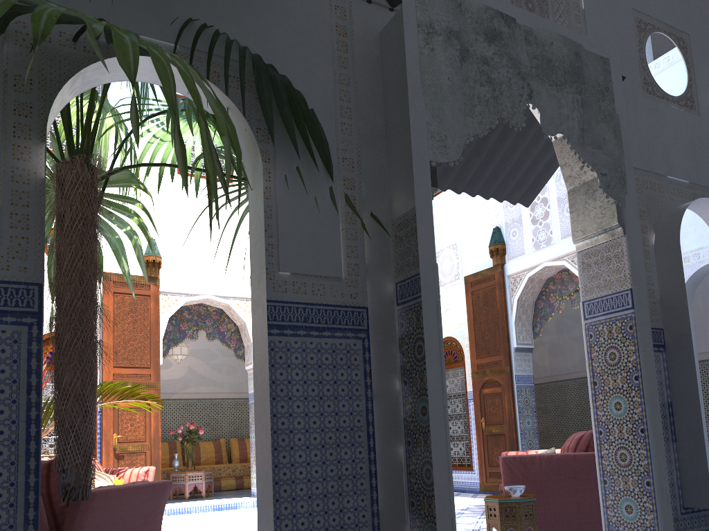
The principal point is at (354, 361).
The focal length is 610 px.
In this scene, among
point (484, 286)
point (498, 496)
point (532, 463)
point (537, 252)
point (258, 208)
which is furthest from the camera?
point (484, 286)

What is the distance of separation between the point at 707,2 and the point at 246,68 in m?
3.40

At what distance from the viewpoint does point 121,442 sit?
610cm

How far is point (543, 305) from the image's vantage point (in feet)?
21.6

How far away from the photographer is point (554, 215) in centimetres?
609

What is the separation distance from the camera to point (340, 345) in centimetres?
226

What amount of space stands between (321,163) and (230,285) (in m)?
4.81

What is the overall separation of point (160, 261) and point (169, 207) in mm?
679

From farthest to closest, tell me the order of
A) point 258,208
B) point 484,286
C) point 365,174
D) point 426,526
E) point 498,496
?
point 484,286
point 498,496
point 365,174
point 426,526
point 258,208

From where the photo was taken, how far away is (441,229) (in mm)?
7733

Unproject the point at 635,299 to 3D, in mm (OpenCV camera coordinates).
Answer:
(1252, -274, 2697)

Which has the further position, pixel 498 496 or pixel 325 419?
pixel 498 496

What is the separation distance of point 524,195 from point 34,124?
288cm

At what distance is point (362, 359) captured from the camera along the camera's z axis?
2301mm

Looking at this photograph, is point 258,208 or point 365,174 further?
point 365,174

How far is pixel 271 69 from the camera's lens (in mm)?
2235

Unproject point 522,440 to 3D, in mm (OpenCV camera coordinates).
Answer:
(1784, 839, 6443)

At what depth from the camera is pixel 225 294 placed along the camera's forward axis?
691cm

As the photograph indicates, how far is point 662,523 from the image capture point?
8.43ft

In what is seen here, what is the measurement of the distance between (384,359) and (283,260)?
21.5 inches

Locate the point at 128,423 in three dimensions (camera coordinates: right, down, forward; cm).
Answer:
(-230, 63, 616)

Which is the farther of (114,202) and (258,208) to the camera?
(114,202)

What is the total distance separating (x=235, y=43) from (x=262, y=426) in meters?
1.41
